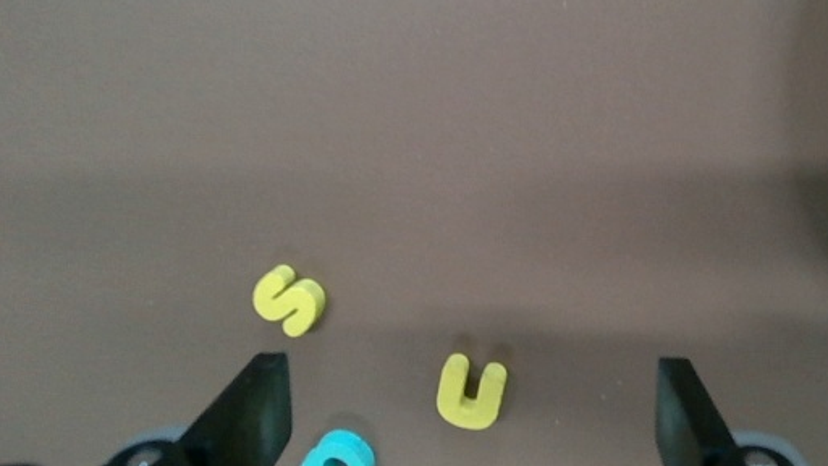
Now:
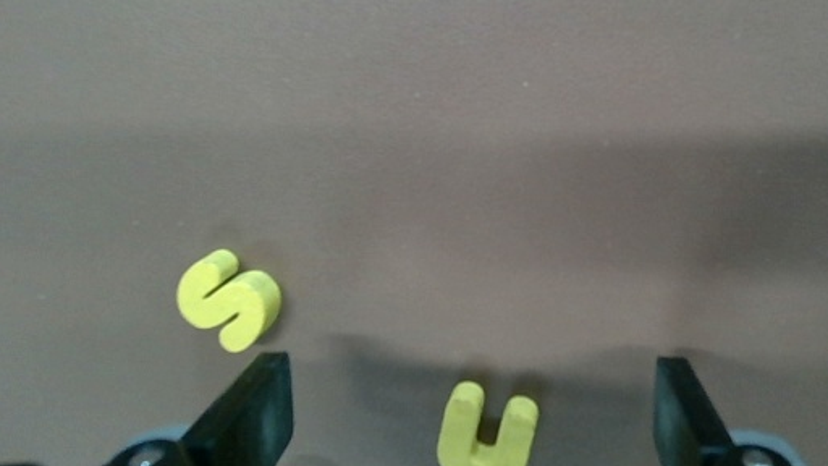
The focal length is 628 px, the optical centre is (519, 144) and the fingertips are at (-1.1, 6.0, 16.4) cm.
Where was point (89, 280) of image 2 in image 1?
[186, 289]
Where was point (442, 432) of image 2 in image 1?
[440, 389]
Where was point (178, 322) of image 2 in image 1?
[253, 317]
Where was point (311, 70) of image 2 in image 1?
[346, 139]
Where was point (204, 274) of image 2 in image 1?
[272, 282]
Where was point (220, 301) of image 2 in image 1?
[284, 301]
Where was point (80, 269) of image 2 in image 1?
[179, 281]
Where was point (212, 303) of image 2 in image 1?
[278, 302]
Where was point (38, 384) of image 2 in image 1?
[145, 366]
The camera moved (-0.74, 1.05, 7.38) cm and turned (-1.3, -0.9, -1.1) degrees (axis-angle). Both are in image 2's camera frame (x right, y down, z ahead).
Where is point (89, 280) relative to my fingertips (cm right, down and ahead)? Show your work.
Same point in image 1: (186, 289)
Lens distortion: small
Without the rotation = (186, 289) rotated by (1.3, 0.9, 1.1) degrees = (198, 267)
Disparity in x = 198 - 89 = 109 px
Pixels from centre = 198 - 519 = -321 px
Depth = (focal length * move right - pixels from centre * move ahead) / disparity = (628 * (-0.74) - (-321) * 7.38) / 109 = (-464.72 - (-2368.98)) / 109 = 1904.26 / 109 = 17.5 cm
Right of the camera ≈ -12.2 cm
Down from the camera ≈ 3.8 cm
From the fingertips = (right, down, depth) - fingertips = (-12.2, 3.8, 17.5) - (-1.1, 6.0, 16.4) = (-11.1, -2.2, 1.1) cm
Between the fingers? no
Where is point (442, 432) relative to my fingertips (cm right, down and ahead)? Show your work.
Same point in image 1: (440, 389)
Lens distortion: small
Without the rotation = (440, 389) rotated by (1.3, 0.9, 1.1) degrees = (446, 371)
Disparity in y = 371 - 432 = -61 px
Pixels from centre = 371 - 144 = 227 px
Depth = (focal length * move down - pixels from centre * move ahead) / disparity = (628 * 1.05 - 227 * 7.38) / (-61) = (659.4 - 1675.26) / (-61) = -1015.86 / (-61) = 16.7 cm
Right of the camera = (x - centre x) * depth / focal length = (442 - 519) * 16.7 / 628 = -2.0 cm
Down from the camera = (y - centre y) * depth / focal length = (432 - 144) * 16.7 / 628 = 7.7 cm
From the fingertips = (right, down, depth) - fingertips = (-2.0, 7.7, 16.7) - (-1.1, 6.0, 16.4) = (-0.9, 1.7, 0.3) cm
Between the fingers? maybe
